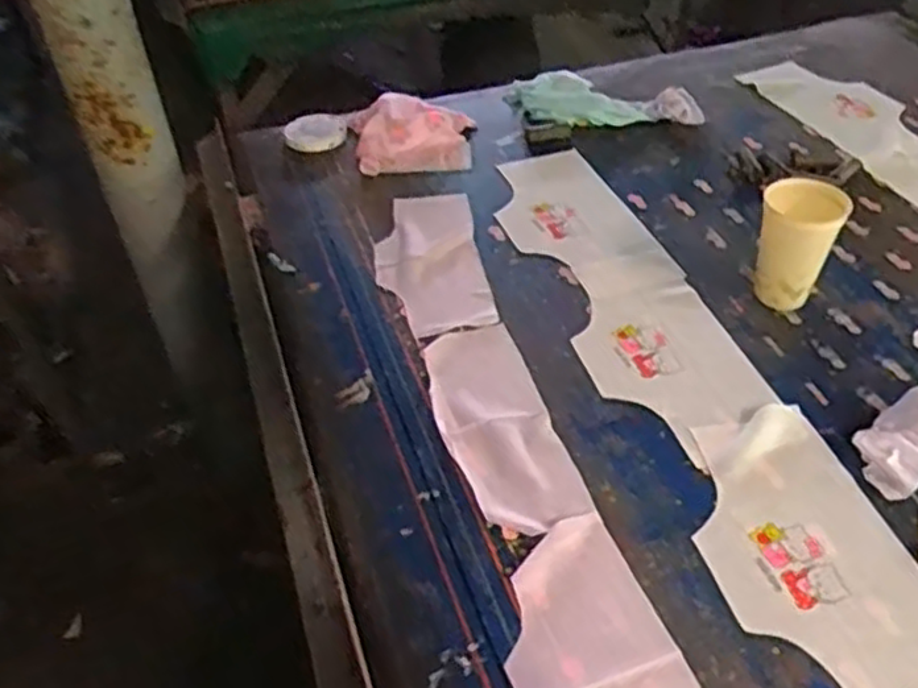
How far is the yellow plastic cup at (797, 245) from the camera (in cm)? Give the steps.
Opposite edges: (823, 181), (761, 302)
Physical size ~ 15.3 cm
Apparent size = sqrt((823 - 761)**2 + (302 - 181)**2) = 136 px
Focal length ~ 830 px
Depth = focal length * physical size / apparent size = 830 * 15.3 / 136 = 93.4 cm
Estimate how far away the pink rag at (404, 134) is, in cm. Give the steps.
Opposite edges: (353, 130), (474, 122)
Physical size ~ 17.9 cm
Apparent size = sqrt((474 - 353)**2 + (130 - 122)**2) = 121 px
Depth = focal length * physical size / apparent size = 830 * 17.9 / 121 = 122.8 cm
